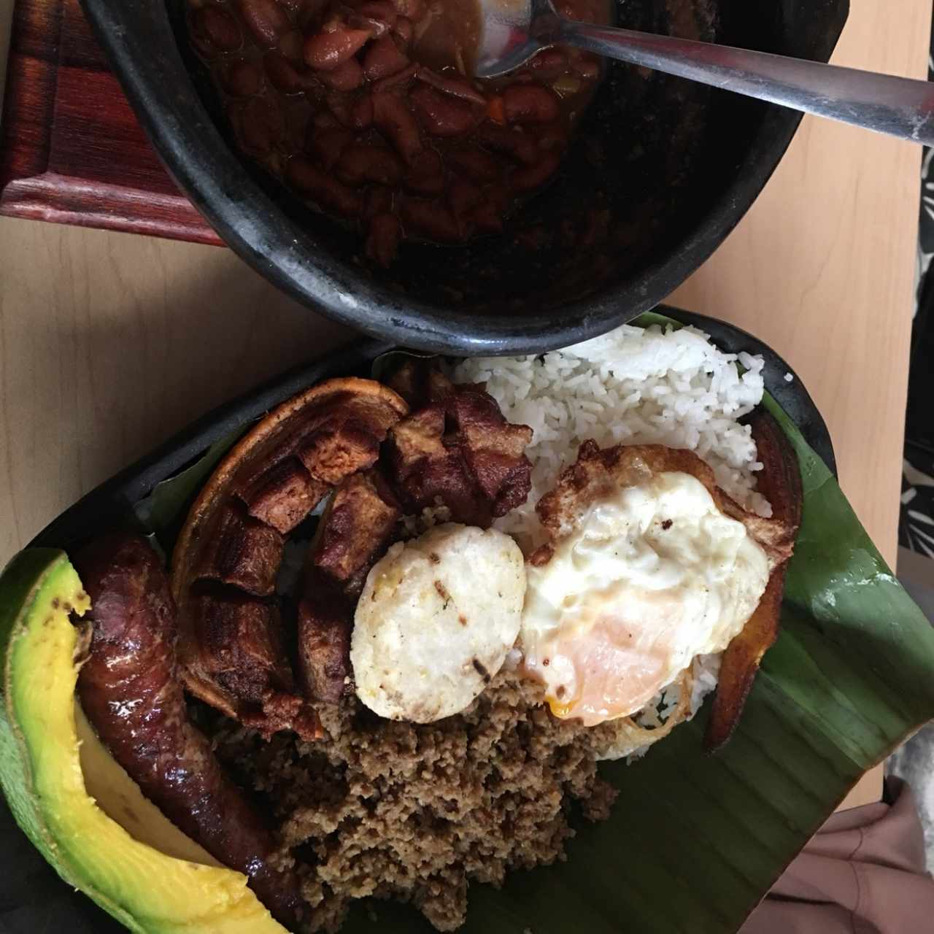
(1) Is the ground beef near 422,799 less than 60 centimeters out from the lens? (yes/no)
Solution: yes
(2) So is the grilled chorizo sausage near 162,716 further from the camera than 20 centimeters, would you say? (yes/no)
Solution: yes
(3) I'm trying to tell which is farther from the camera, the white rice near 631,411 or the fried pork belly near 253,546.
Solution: the white rice
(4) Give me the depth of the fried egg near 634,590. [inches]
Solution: around 18.0 inches
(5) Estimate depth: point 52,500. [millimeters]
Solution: around 444 millimeters
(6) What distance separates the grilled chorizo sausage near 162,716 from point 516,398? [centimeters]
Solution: around 16.7 centimeters
